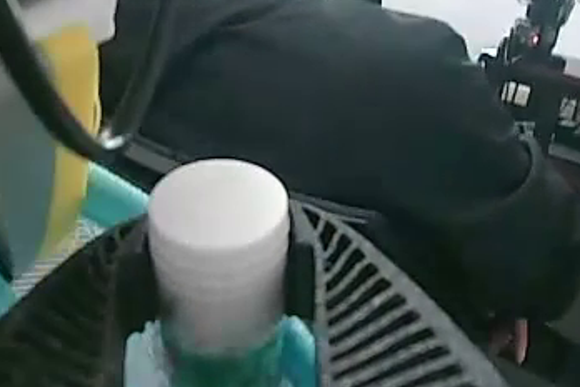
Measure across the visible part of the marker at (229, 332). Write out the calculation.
Real size ≈ 2.0 cm
Endpoints: (162, 332), (280, 332)
Size in the image = 280 - 162 = 118 px
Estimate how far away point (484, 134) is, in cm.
61.6
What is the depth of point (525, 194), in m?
0.62
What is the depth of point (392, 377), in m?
0.09
